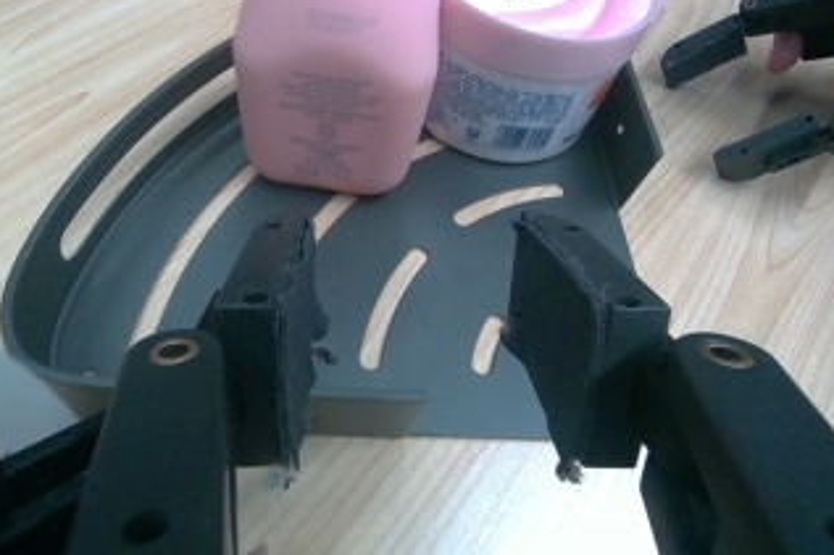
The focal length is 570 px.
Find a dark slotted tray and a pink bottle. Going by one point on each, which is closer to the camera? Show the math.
Dark slotted tray: at (77, 298), depth ≈ 20.4 cm
Pink bottle: at (340, 1), depth ≈ 16.8 cm
Depths: 16.8 < 20.4
Closer to the camera: pink bottle
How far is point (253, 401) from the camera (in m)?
0.079
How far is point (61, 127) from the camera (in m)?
0.250
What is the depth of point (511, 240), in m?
0.240
